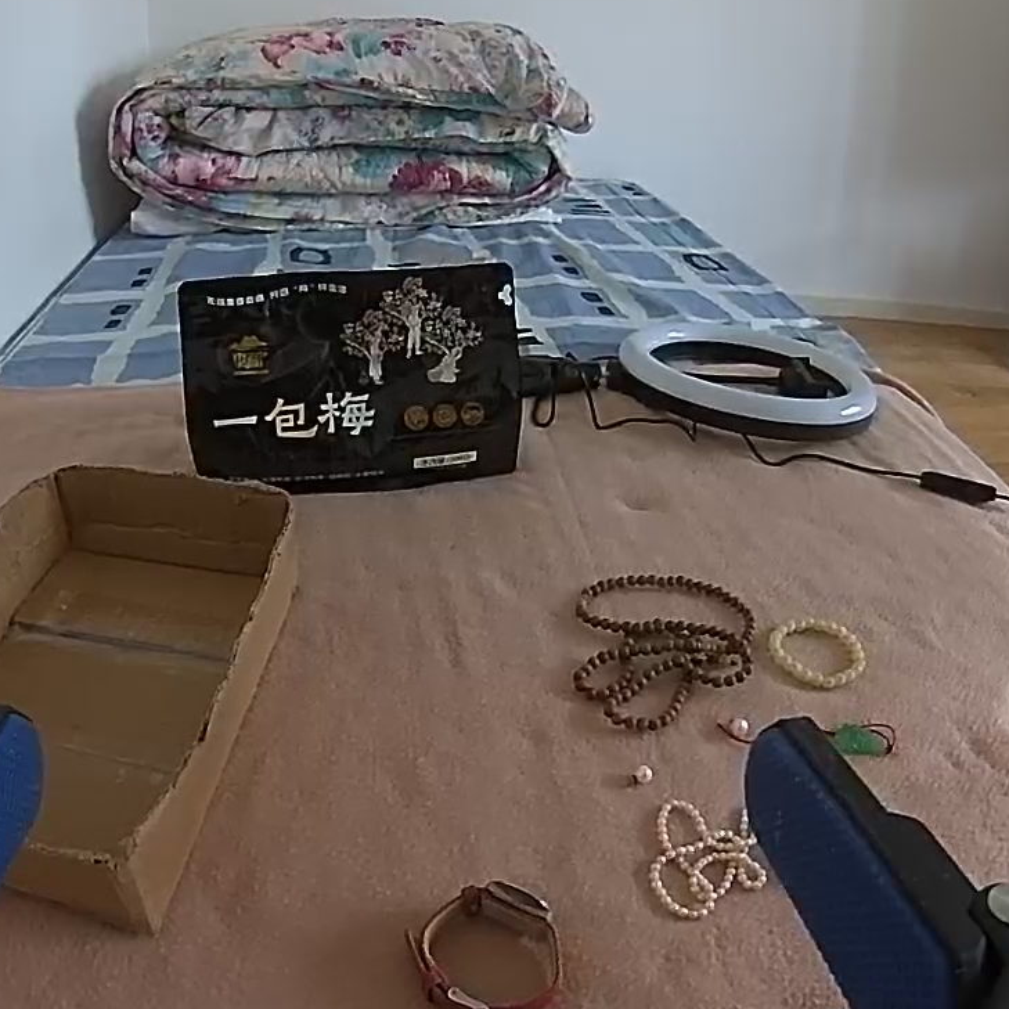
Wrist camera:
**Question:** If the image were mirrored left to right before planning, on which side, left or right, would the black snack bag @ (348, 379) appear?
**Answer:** right

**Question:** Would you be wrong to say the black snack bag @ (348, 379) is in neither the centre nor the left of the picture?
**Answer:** yes

